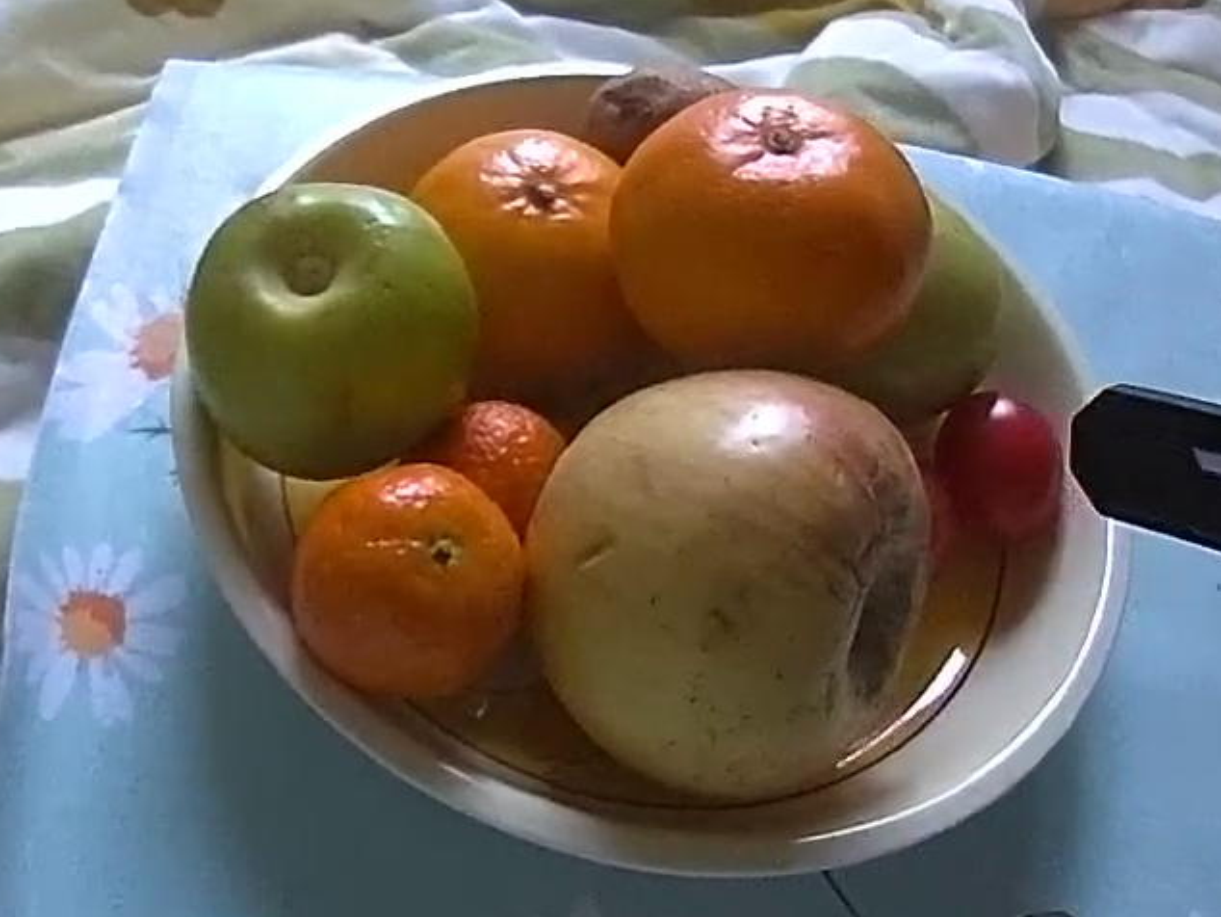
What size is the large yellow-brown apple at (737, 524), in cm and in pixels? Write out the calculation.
True size ≈ 6.5 cm
Opposite edges: (658, 780), (785, 374)
Size in pixels = √((785 − 658)² + (780 − 374)²) = 425 px
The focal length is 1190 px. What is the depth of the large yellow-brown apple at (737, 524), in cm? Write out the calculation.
Distance from the camera = focal length × true size / size in pixels = 1190 × 6.5 / 425 = 18.2 cm
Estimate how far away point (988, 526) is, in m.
0.238
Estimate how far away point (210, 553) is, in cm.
20.0
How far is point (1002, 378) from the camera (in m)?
0.260
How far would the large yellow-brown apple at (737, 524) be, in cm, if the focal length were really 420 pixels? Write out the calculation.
Distance from the camera = focal length × true size / size in pixels = 420 × 6.5 / 425 = 6.4 cm
